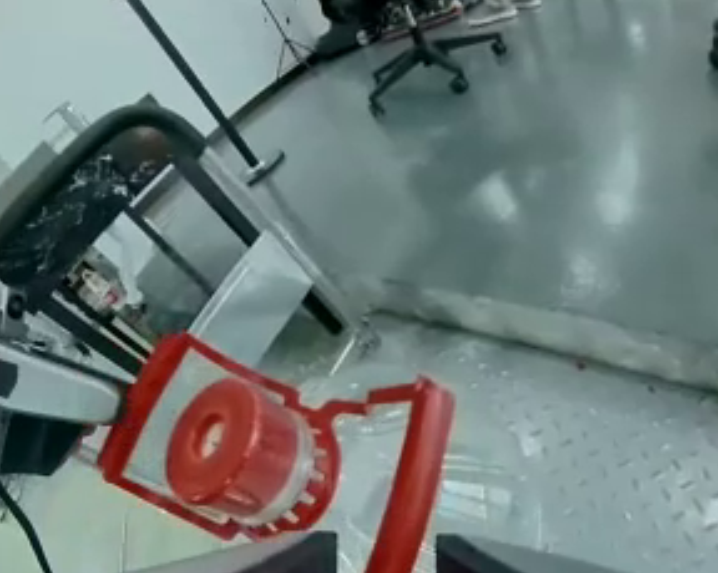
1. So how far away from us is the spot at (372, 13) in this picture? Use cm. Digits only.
130.5
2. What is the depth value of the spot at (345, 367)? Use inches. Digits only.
33.4
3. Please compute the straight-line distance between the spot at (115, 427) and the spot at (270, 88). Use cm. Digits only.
373.8
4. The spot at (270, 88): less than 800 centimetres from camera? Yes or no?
yes
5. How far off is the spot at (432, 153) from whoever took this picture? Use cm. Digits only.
113.6
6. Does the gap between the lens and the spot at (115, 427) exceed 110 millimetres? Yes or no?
yes
